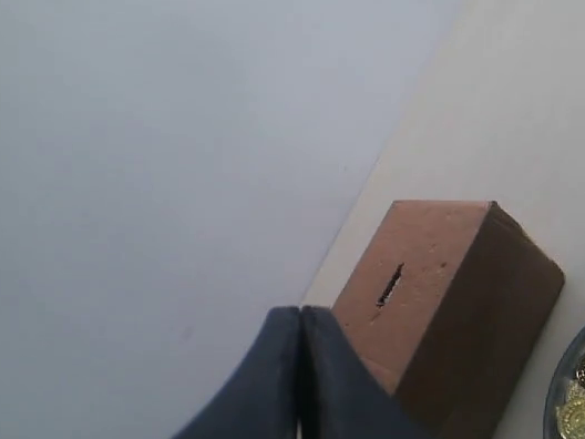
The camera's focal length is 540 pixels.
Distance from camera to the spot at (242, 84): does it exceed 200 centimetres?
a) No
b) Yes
a) No
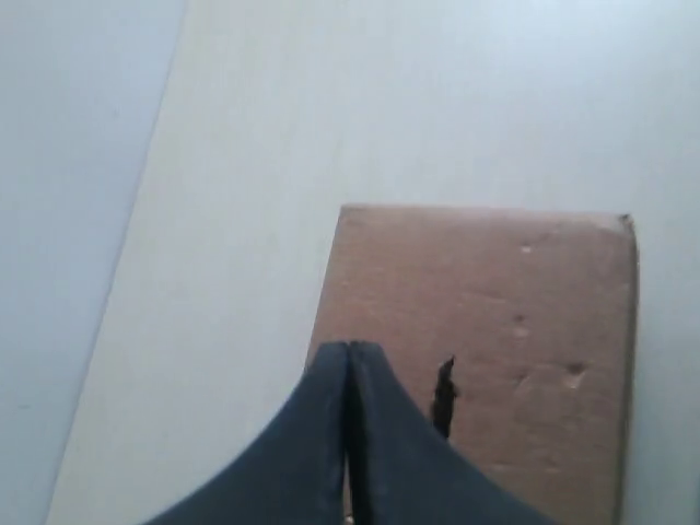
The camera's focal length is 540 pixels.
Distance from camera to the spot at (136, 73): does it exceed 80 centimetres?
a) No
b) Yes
a) No
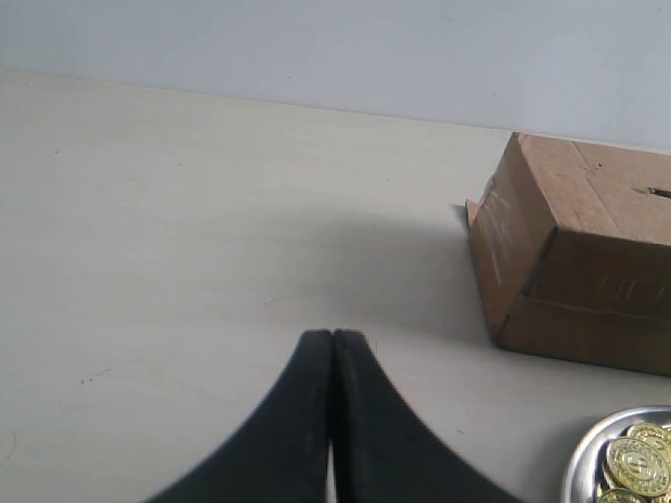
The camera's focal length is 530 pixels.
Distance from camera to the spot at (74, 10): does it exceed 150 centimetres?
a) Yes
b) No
b) No
